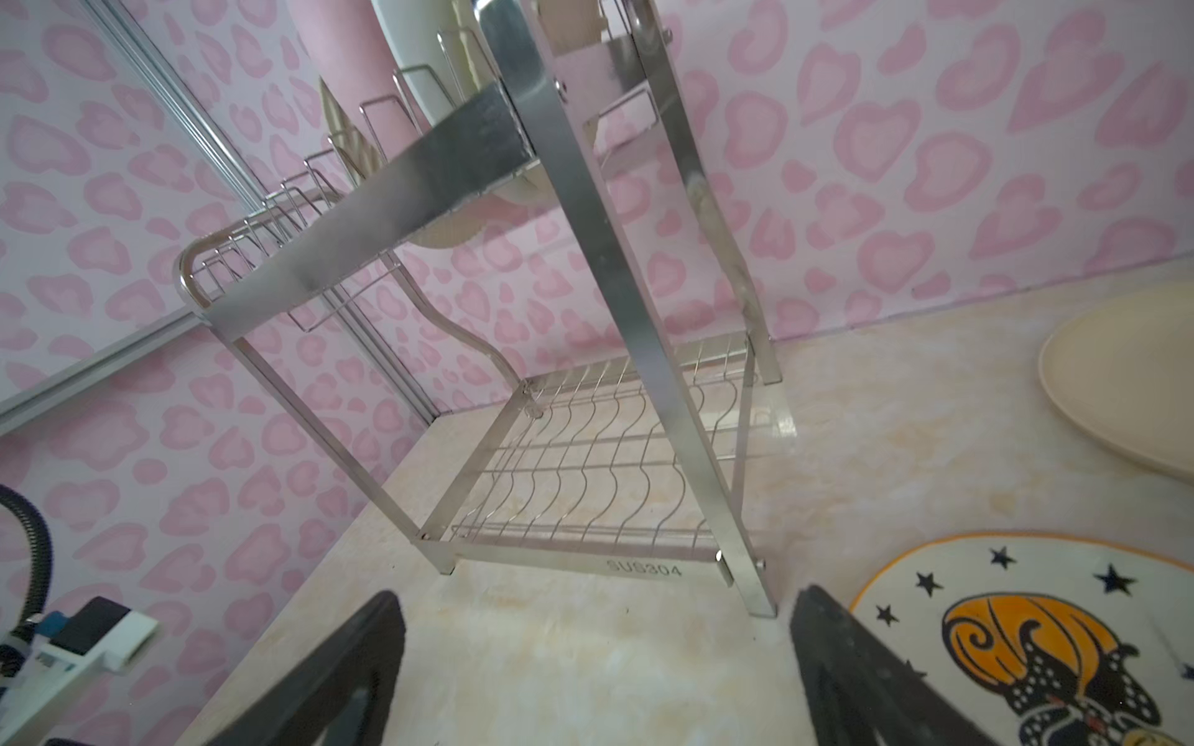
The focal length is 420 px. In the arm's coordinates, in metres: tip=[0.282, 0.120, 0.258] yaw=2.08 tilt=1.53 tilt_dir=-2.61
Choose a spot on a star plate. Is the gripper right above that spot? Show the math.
Star plate: pixel (1034, 620)
Spot straight below the gripper: below the picture
Error right in the picture: about 0.160 m
Error up in the picture: about 0.084 m
Picture right, in the arm's axes = (cos(yaw), sin(yaw)) = (cos(2.08), sin(2.08)) = (-0.487, 0.873)
Picture up, in the arm's axes = (-sin(yaw), cos(yaw)) = (-0.873, -0.487)
Move = error right * picture right + error up * picture up = 0.160 * (-0.487, 0.873) + 0.084 * (-0.873, -0.487) = (-0.151, 0.099) m
Goal = tip + move = (0.282, 0.120) + (-0.151, 0.099) = (0.131, 0.219) m
Length of the move = sqrt((-0.151)^2 + 0.099^2) = 0.181 m
Lined up (within 0.02 m)? 0.181 >= 0.02, so no
